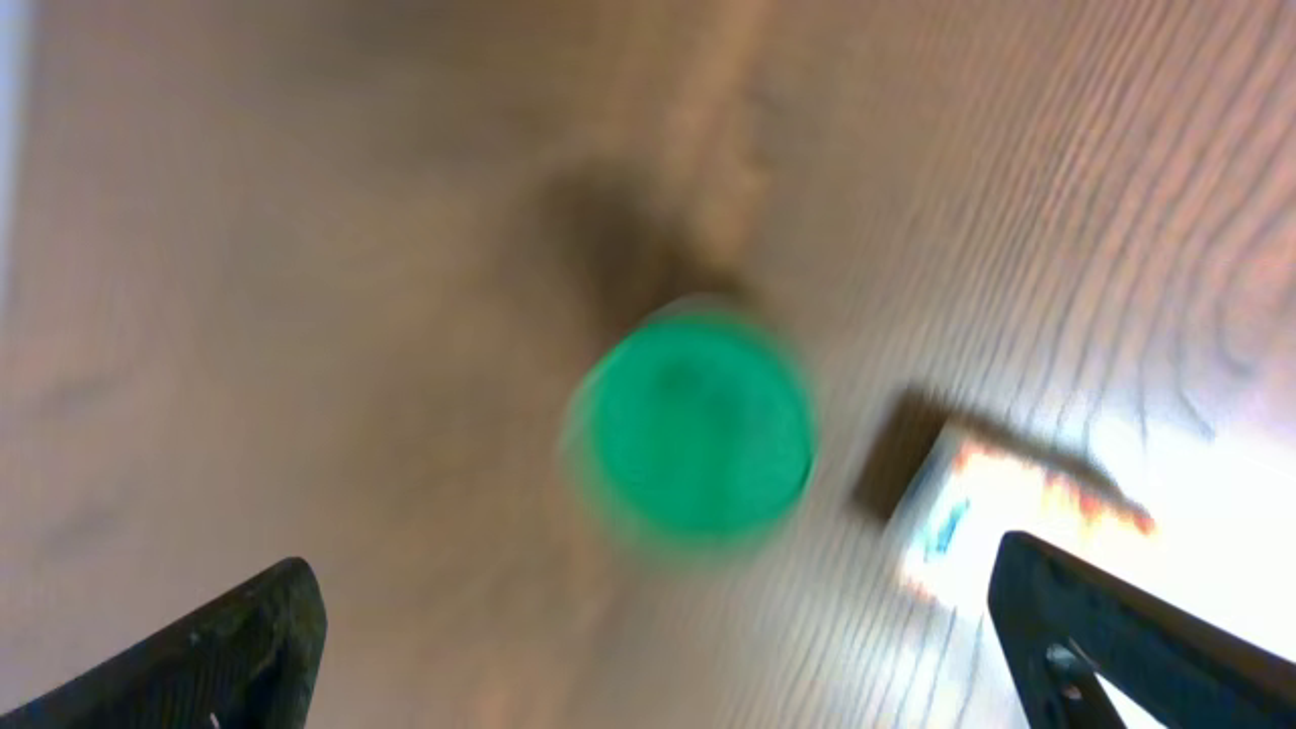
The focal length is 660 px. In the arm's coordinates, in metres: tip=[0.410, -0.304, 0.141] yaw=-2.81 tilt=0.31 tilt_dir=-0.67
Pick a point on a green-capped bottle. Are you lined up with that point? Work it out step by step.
Green-capped bottle: at (691, 422)
Where the gripper would land: (693, 445)
Error right in the picture ≈ -0.001 m
Error up in the picture ≈ 0.007 m
Picture right, in the arm's axes = (cos(yaw), sin(yaw)) = (cos(-2.81), sin(-2.81)) = (-0.946, -0.326)
Picture up, in the arm's axes = (-sin(yaw), cos(yaw)) = (0.326, -0.946)
Move = error right × picture right + error up × picture up = -0.001 × (-0.946, -0.326) + 0.007 × (0.326, -0.946) = (0.003, -0.006) m
Target = tip + move = (0.410, -0.304) + (0.003, -0.006) = (0.413, -0.310) m
Length of the move = √(0.003² + (-0.006)²) = 0.007 m
Lined up (within 0.02 m)? 0.007 < 0.02, so yes
